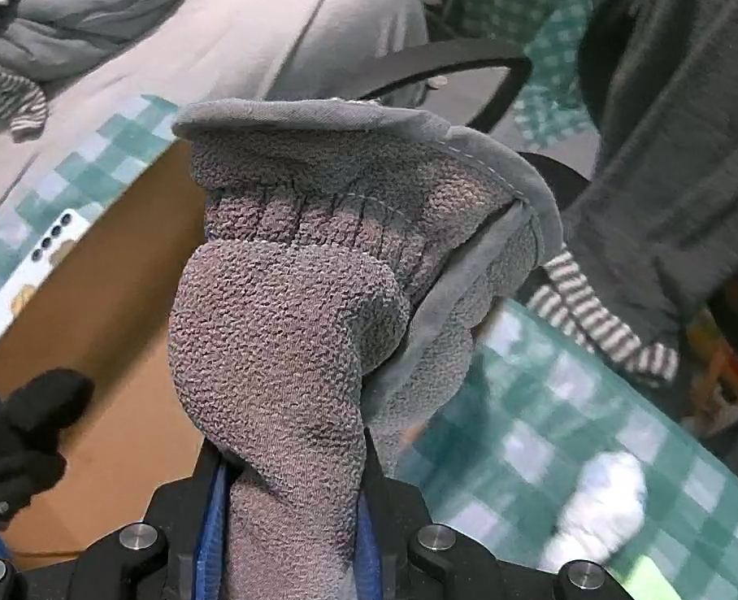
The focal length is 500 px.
The 3D distance between the surface at (655, 506) and the surface at (484, 542) comes to 13.1 cm.
The surface at (220, 132) lies at roughly 10.4 cm from the camera.
Along the optical axis, the surface at (123, 63) is offset behind the surface at (655, 506) by 57.6 cm.
The surface at (484, 542) lies at roughly 29.5 cm from the camera.
Seen from the camera, the surface at (89, 584) lies at a depth of 5.9 cm.
